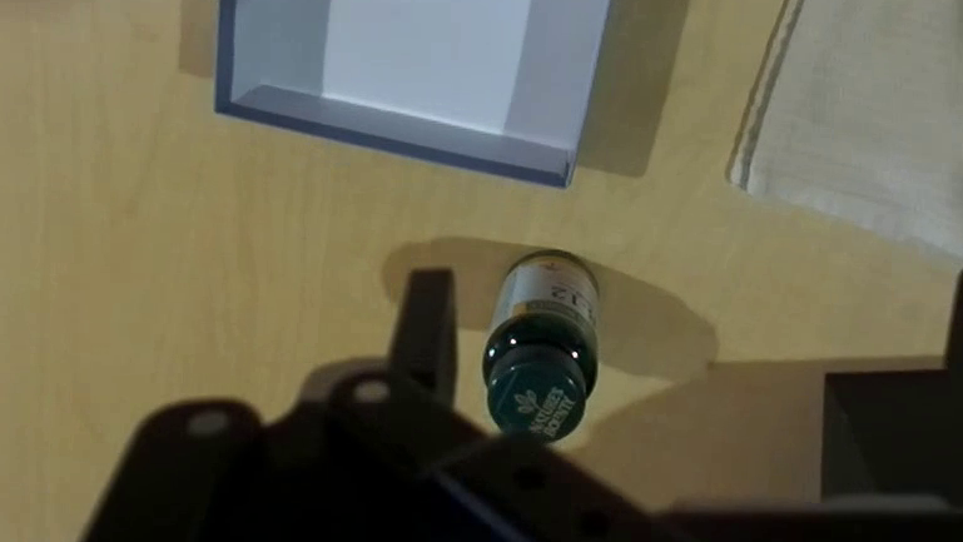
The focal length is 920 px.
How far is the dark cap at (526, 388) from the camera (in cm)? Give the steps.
Actual size ≈ 4.0 cm
Opposite edges: (487, 380), (583, 401)
Size in the image = √((583 − 487)² + (401 − 380)²) = 98 px
Depth = focal length × actual size / size in the image = 920 × 4.0 / 98 = 37.6 cm
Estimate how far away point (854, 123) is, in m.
0.42
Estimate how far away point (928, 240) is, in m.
0.44
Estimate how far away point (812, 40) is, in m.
0.41
